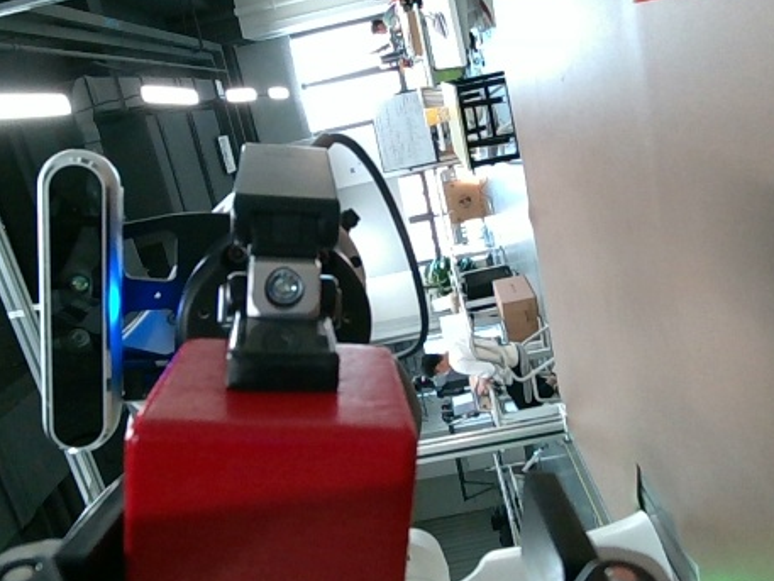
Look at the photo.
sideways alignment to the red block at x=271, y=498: 1.1 centimetres left
